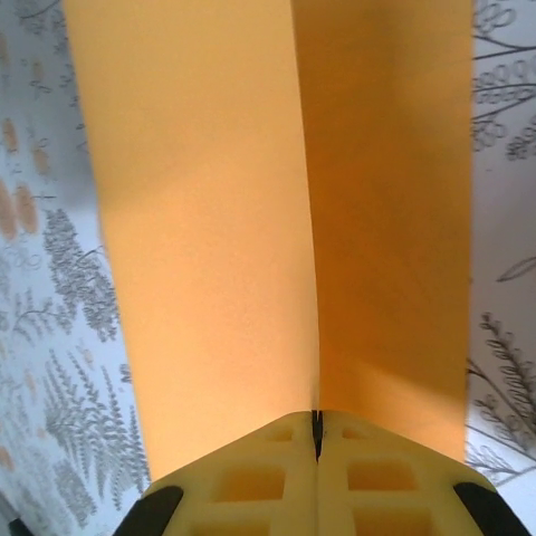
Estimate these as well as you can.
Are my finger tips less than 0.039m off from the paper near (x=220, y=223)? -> no
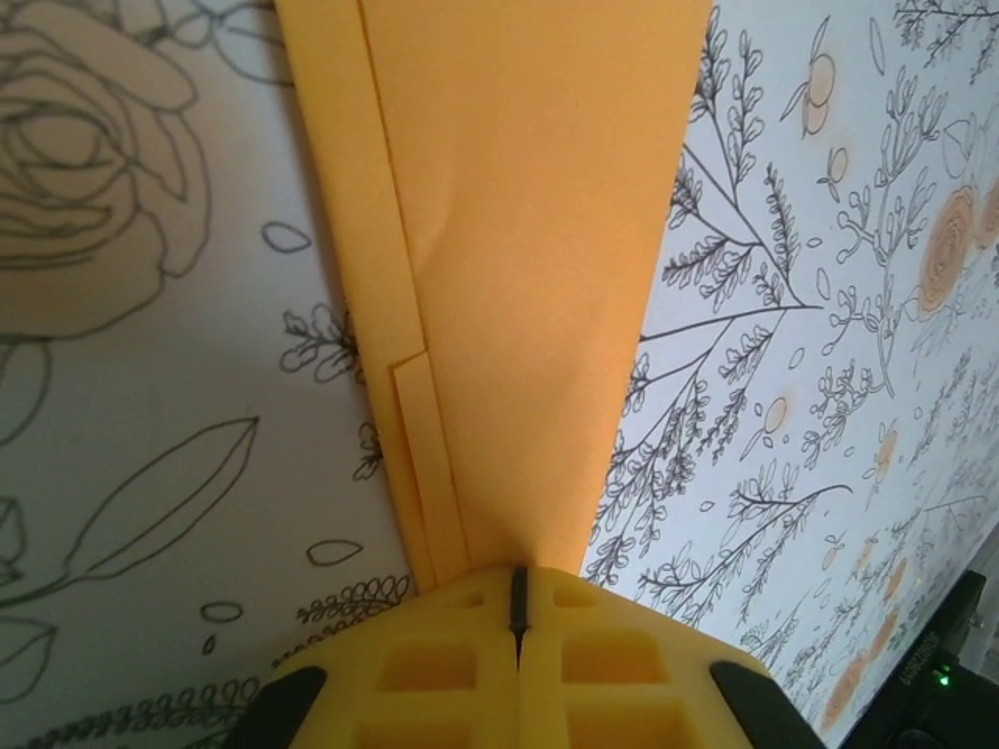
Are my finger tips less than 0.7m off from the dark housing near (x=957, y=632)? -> yes
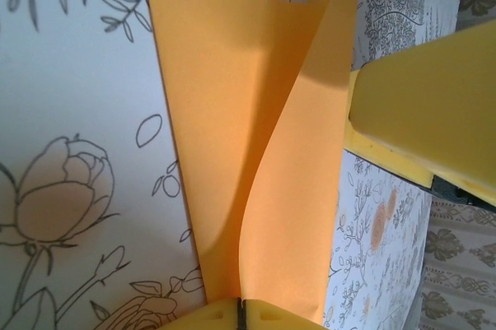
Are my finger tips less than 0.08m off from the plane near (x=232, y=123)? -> yes
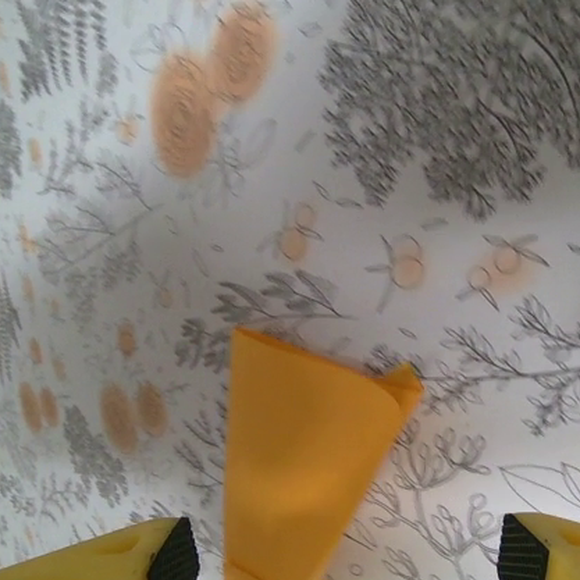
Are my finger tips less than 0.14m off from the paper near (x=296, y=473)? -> yes
